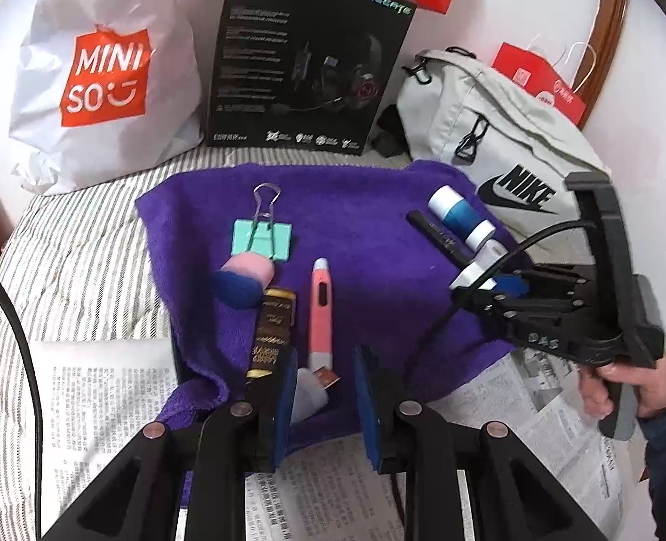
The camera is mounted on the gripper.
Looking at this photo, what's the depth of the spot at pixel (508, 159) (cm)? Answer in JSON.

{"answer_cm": 30.7}

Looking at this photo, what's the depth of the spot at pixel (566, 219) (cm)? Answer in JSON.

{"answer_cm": 33.2}

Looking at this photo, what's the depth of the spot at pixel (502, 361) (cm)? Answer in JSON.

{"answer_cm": 20.8}

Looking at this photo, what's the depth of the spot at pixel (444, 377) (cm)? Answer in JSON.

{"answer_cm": 18.2}

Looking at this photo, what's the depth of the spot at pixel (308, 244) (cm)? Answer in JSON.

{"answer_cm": 23.1}

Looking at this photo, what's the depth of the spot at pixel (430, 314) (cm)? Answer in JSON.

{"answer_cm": 21.5}

